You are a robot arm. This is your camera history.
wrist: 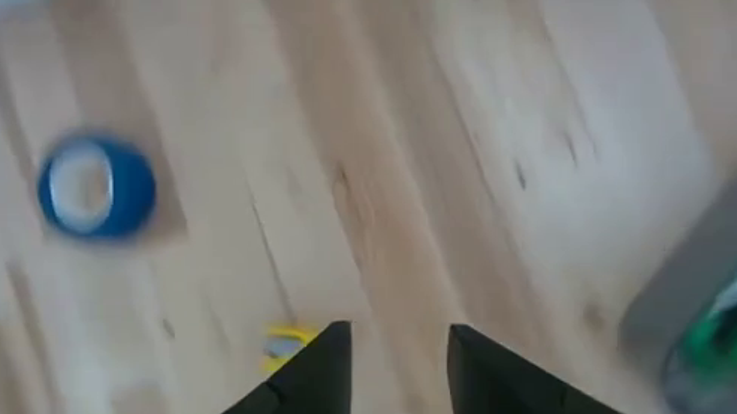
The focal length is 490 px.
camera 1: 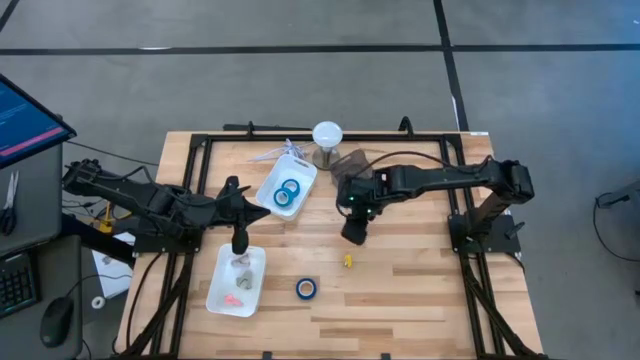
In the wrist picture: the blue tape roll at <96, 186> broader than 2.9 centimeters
yes
